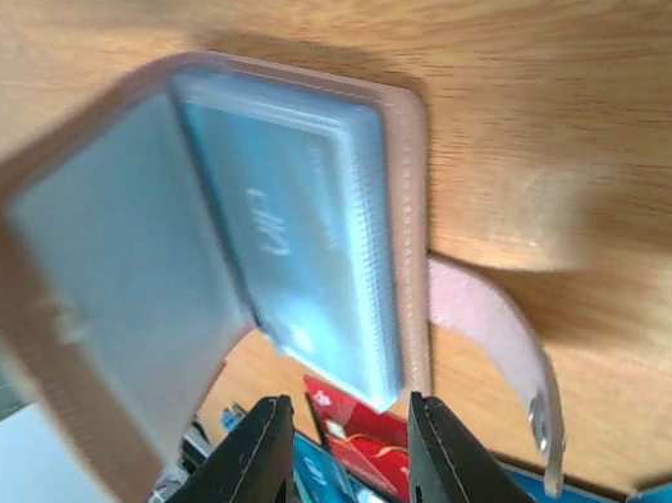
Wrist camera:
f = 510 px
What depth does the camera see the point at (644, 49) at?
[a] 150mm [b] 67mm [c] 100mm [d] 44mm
[b]

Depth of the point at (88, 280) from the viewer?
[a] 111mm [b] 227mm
[a]

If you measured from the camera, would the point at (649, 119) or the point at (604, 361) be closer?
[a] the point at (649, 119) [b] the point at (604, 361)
[a]

